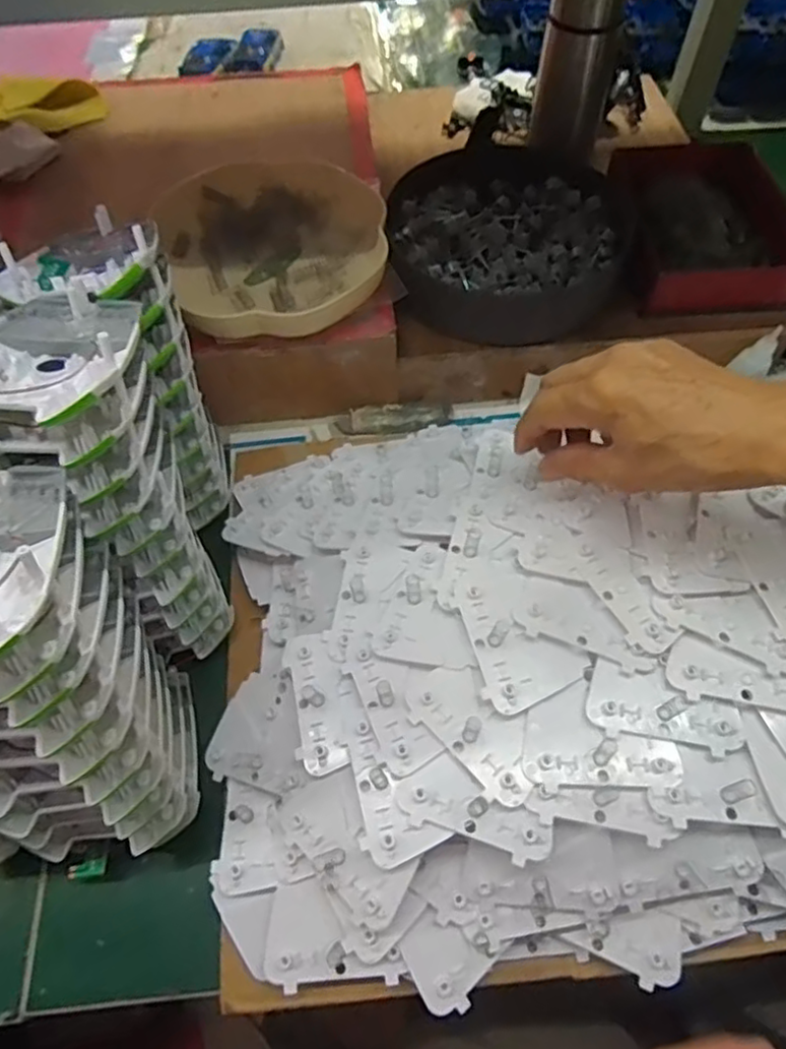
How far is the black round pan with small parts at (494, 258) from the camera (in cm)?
60.0
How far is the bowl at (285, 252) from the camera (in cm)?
56.3
